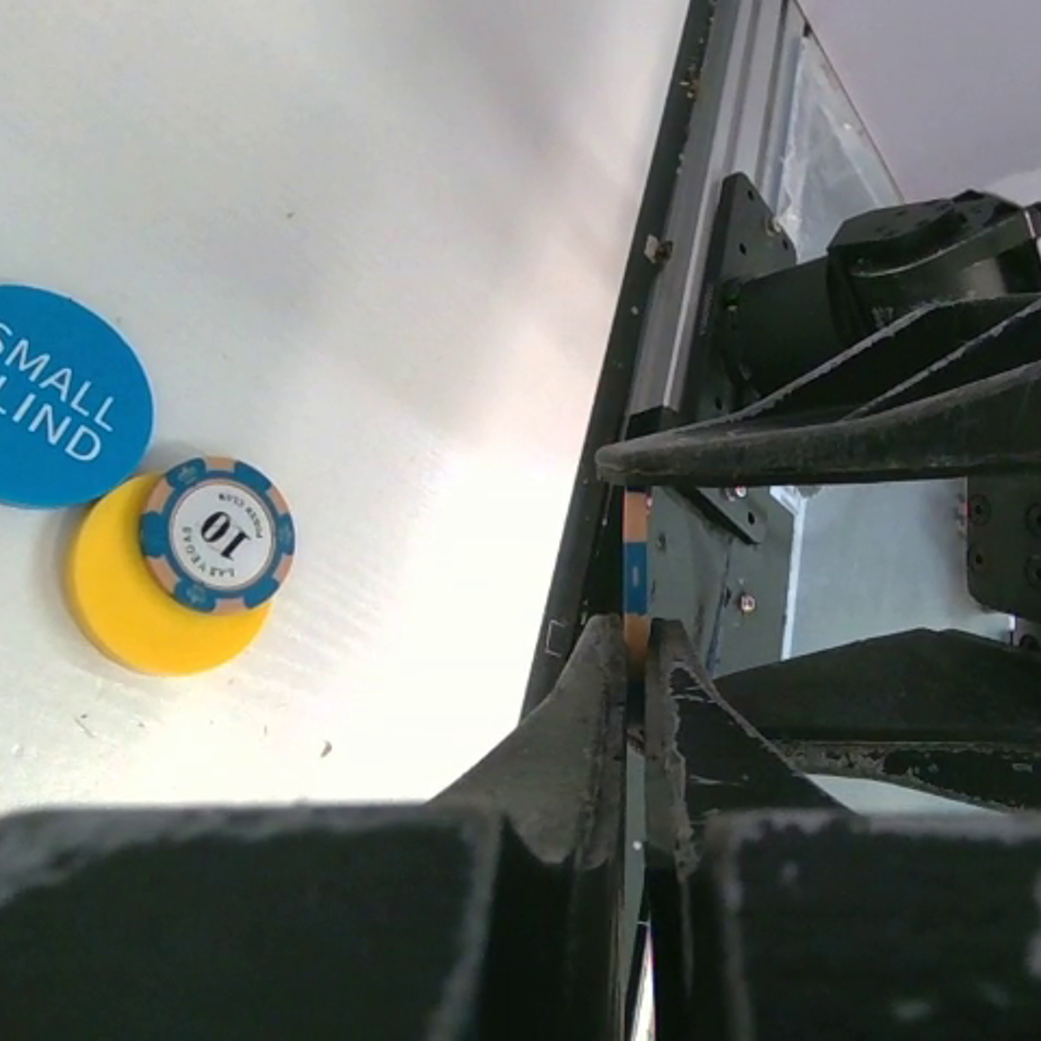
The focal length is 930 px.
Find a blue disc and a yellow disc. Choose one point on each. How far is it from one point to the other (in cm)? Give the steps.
Blue disc: pixel (20, 378), depth ≈ 20.2 cm
Yellow disc: pixel (168, 640), depth ≈ 21.9 cm
Offset in the image plane ≈ 6.4 cm
Depth offset = 21.9 - 20.2 = 1.7 cm
Distance = sqrt(offset in the image plane^2 + depth offset^2) = sqrt(6.4^2 + 1.7^2) = 6.6 cm
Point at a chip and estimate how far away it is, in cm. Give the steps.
Location: (220, 541)
Edge pixels: (139, 535), (293, 535)
Apparent size = 293 - 139 = 154 px
True size ≈ 3.8 cm
Depth = focal length * true size / apparent size = 930 * 3.8 / 154 = 22.9 cm
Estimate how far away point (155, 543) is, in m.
0.217
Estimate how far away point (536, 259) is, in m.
0.365
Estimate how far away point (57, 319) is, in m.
0.210
